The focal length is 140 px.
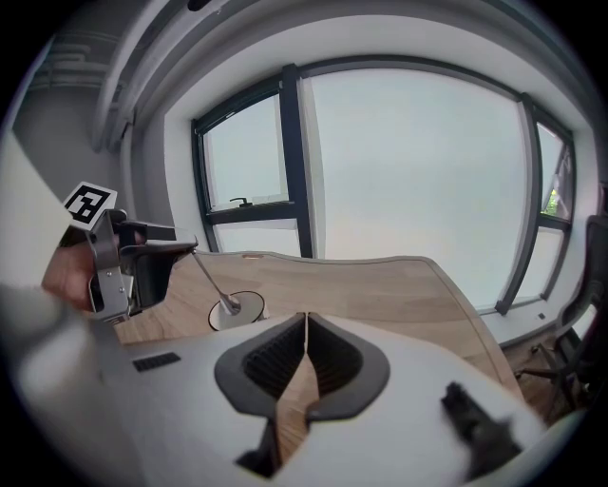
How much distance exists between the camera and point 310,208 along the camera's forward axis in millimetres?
788

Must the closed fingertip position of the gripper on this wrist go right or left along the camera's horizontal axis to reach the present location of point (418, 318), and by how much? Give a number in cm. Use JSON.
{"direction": "right", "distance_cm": 22.5}

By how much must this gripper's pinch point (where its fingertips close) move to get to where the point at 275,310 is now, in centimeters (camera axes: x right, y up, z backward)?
(-6.0, -9.4, -18.3)

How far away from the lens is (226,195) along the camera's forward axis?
105.6 cm

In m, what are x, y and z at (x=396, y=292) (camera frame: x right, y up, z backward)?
(0.215, -0.119, -0.299)

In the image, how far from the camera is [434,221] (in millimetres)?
652

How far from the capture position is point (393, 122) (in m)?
0.560

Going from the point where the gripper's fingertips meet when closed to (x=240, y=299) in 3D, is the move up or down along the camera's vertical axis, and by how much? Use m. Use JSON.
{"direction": "down", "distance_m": 0.029}

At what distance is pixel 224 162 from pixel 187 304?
108.7 centimetres

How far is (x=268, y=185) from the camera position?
91.5cm

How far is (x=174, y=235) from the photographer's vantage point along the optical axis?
0.500 feet

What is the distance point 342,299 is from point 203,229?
1.306 metres

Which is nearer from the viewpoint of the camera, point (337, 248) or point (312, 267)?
point (312, 267)

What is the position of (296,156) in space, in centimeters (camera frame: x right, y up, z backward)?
(-4.9, 45.8, -69.3)

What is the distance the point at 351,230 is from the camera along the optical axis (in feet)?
2.752

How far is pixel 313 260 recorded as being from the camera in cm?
51.5

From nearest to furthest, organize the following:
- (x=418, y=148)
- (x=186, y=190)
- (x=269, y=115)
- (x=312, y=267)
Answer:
(x=312, y=267) < (x=418, y=148) < (x=269, y=115) < (x=186, y=190)

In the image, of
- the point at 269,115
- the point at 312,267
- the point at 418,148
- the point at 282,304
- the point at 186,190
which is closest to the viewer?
the point at 282,304

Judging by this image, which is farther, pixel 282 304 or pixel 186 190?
pixel 186 190

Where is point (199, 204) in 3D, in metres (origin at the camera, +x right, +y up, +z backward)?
(-0.917, 0.334, -1.051)

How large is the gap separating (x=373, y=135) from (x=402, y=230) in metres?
0.553

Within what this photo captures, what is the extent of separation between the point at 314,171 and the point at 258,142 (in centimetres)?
45.6

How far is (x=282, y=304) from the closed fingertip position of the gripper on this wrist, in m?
0.223

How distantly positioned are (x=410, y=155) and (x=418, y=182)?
149 mm

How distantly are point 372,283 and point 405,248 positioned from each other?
596mm

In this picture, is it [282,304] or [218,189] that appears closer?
[282,304]

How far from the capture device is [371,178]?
70.5cm
